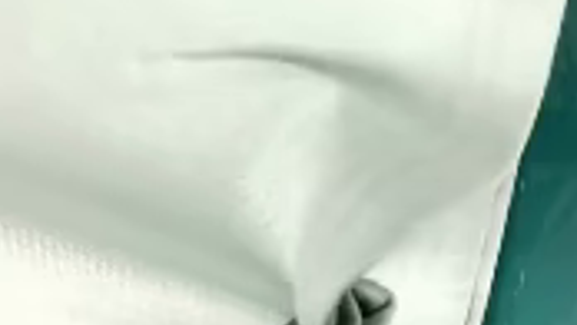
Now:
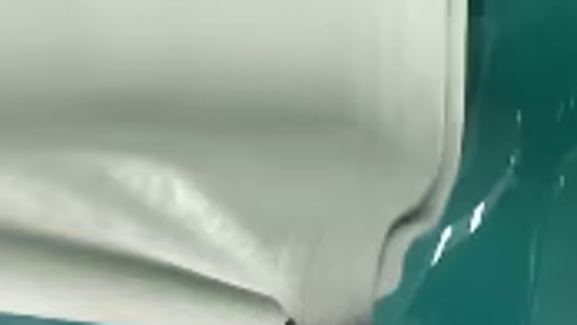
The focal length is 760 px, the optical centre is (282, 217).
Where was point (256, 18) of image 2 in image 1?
out of view
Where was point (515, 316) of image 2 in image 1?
out of view
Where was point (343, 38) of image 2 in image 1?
out of view
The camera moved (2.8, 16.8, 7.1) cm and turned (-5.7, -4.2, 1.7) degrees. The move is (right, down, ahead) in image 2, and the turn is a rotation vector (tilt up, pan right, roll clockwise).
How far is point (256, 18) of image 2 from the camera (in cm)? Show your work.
Same point in image 1: out of view, so can't triangulate
Depth ~ 23.8 cm
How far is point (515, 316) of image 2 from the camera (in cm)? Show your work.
Same point in image 1: out of view, so can't triangulate
Depth ~ 28.3 cm
